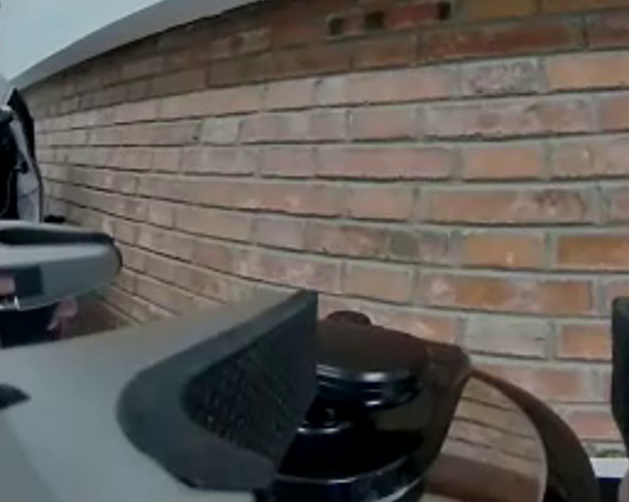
depth to pixel column 573, row 202 = 36.9 centimetres
distance to pixel column 338, row 202 minus distance to pixel column 456, row 8 = 15.4 centimetres
depth gap pixel column 128, row 123 vs pixel column 397, row 150 = 47.1 centimetres
further back: pixel column 534, row 236 or pixel column 373, row 309 = pixel column 373, row 309
